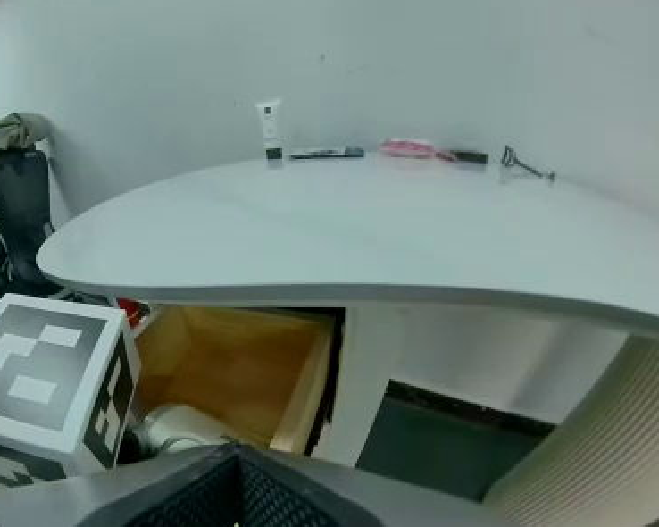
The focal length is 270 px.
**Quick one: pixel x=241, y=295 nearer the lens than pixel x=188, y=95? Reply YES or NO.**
YES

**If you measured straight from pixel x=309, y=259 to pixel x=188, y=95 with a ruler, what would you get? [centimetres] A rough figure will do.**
79

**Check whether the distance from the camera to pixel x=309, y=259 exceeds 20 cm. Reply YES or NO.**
NO

